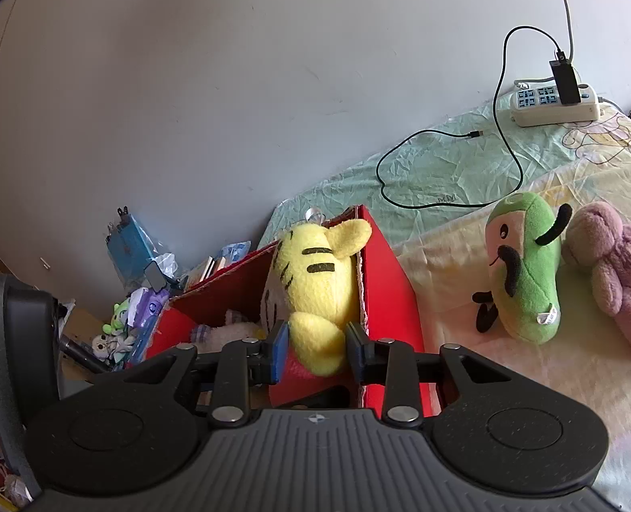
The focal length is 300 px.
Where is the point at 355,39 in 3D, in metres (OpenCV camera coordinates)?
(0.076, -0.413, 0.465)

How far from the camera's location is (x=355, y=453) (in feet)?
0.151

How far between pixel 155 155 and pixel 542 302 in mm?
847

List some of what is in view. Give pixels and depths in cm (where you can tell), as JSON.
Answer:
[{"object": "black cable", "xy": [377, 169]}, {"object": "mauve bear", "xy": [606, 251]}, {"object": "box wall", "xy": [389, 283]}, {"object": "power strip", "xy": [554, 102], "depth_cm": 31.5}, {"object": "tiger", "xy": [317, 275], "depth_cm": 18.1}, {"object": "green plush", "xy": [526, 275], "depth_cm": 18.4}]

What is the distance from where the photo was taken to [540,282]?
176 mm

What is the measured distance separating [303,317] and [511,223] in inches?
7.28

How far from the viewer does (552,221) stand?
0.617 ft

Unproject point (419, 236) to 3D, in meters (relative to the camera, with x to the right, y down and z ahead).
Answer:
(0.133, -0.025, 0.371)

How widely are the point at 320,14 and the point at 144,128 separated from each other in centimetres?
51.1

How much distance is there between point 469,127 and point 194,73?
1.912 ft

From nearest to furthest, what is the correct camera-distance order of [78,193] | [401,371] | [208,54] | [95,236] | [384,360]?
[401,371] < [384,360] < [208,54] < [78,193] < [95,236]

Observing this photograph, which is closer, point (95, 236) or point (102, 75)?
point (102, 75)

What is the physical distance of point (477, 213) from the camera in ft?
1.081

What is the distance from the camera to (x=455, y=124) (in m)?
0.506

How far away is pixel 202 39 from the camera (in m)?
0.484

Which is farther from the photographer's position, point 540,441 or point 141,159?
point 141,159

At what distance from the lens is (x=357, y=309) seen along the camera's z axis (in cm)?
17.8

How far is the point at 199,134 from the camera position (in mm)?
644
